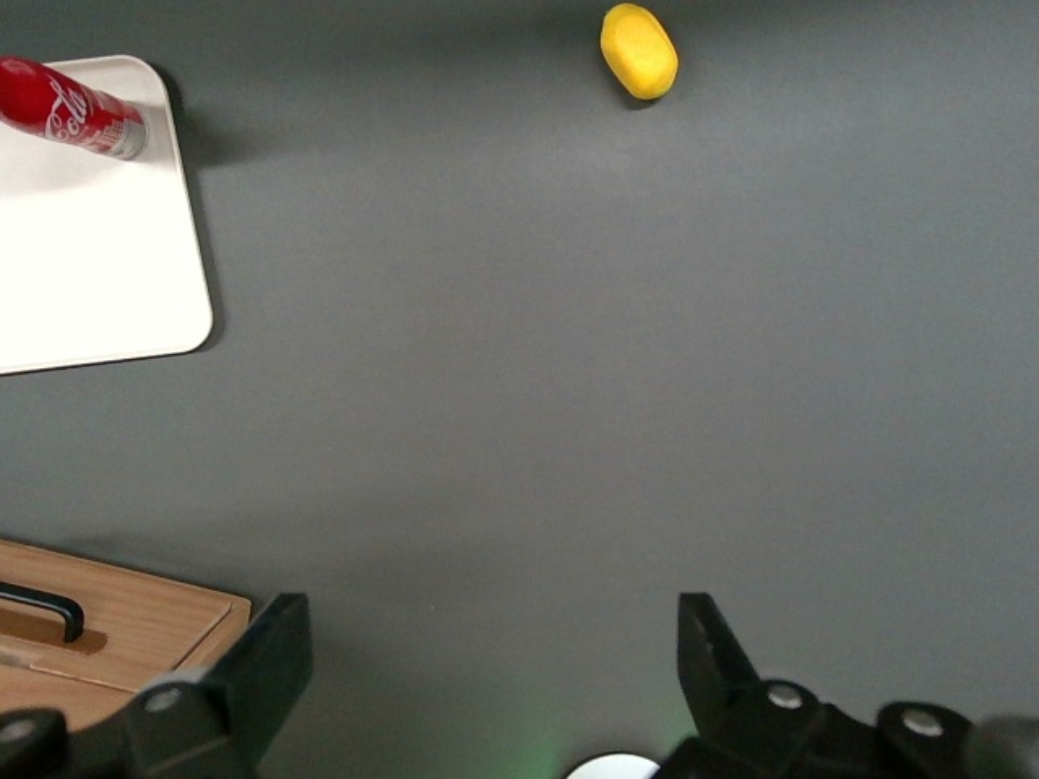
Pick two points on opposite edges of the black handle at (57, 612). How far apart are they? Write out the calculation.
True size: about 7.2 cm
Opposite edges: (14, 584), (83, 630)
Apparent size = sqrt((83 - 14)^2 + (630 - 584)^2) = 83 px
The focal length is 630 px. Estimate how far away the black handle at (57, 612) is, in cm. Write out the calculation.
Depth = focal length * true size / apparent size = 630 * 7.2 / 83 = 54.7 cm
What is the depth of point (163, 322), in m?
0.608
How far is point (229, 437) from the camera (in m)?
0.632
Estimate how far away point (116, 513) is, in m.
0.641
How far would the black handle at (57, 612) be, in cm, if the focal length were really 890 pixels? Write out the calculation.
Depth = focal length * true size / apparent size = 890 * 7.2 / 83 = 77.2 cm
